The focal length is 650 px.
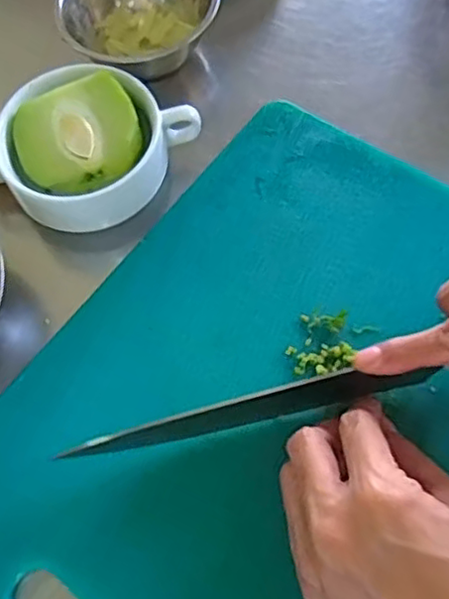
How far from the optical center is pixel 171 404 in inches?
14.23

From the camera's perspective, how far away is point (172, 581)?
1.073 feet

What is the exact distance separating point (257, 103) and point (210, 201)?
0.315 feet

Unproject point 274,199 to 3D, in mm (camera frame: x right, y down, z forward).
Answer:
(30, -62, 400)

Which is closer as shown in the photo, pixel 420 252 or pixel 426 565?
pixel 426 565

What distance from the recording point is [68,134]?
382 millimetres

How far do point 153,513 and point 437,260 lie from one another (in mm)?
211

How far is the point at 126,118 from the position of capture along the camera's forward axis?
38.1 cm

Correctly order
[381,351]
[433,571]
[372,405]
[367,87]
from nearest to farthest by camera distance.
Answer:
[433,571], [381,351], [372,405], [367,87]

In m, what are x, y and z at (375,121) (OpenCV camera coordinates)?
(0.099, -0.118, 0.431)

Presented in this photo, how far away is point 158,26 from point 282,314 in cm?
24.3

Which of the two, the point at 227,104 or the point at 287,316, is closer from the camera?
the point at 287,316

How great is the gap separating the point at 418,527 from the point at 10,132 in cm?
31.0

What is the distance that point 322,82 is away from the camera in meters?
0.446

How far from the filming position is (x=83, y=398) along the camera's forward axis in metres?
0.361

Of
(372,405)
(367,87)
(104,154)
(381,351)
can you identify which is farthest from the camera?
(367,87)

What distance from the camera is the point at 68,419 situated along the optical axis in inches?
14.01

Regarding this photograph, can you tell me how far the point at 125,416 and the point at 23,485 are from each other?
0.211 ft

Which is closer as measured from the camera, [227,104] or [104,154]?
[104,154]

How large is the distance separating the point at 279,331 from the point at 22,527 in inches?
6.72

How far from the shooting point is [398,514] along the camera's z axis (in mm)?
259

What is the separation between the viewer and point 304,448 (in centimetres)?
29.8

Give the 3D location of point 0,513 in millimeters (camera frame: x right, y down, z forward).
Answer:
(-117, 111, 335)
